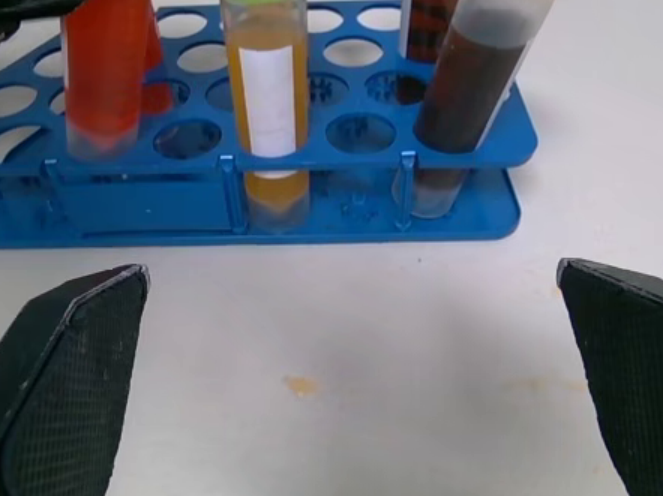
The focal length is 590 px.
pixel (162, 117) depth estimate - 10.0 inches
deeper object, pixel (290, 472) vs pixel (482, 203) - pixel (482, 203)
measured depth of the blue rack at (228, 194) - 9.5 inches
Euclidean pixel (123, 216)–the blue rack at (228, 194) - 1.9 inches
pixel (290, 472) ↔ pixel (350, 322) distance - 2.5 inches
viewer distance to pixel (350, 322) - 9.3 inches
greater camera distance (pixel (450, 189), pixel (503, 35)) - pixel (450, 189)
